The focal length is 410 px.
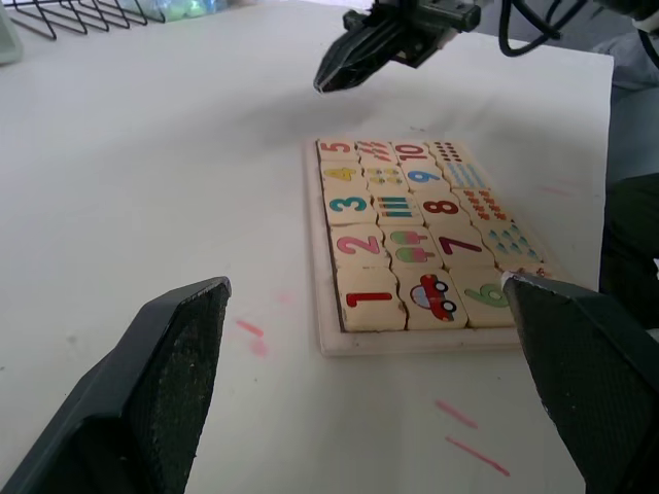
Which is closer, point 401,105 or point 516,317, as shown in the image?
point 516,317

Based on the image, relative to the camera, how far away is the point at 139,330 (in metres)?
0.07

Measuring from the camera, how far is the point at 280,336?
0.17 metres

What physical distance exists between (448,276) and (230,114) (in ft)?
0.78

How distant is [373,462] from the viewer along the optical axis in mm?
133

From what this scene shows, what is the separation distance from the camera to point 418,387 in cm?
15.5

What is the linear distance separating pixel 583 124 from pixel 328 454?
1.291 ft

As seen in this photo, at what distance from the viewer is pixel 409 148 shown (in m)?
0.31

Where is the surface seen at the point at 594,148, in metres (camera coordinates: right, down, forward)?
(0.226, -0.084, 0.340)

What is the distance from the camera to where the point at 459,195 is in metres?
0.26

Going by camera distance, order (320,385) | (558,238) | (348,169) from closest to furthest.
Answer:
(320,385) → (558,238) → (348,169)

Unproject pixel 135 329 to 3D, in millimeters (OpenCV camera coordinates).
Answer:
(-33, 14, 68)

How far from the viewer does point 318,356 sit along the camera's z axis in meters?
0.16

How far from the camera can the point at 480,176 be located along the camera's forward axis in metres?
0.28

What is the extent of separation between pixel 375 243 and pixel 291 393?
9.2 cm

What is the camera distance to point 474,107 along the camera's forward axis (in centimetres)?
39.6

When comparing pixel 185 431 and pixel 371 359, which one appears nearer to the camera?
pixel 185 431

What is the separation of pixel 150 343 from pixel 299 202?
188 millimetres

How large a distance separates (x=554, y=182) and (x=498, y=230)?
9.6 centimetres

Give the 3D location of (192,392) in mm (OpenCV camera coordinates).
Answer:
(-26, 28, 77)

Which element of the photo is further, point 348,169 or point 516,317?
point 348,169

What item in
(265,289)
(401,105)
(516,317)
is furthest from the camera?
(401,105)

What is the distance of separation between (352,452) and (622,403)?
0.09 meters
